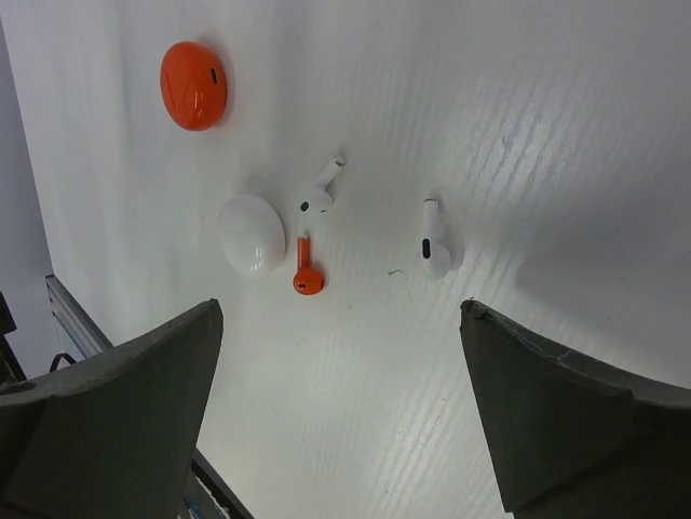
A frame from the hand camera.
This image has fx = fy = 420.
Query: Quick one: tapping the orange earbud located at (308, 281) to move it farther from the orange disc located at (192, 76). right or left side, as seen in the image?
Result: Left.
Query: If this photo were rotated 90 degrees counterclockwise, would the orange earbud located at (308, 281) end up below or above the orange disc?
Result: Above.
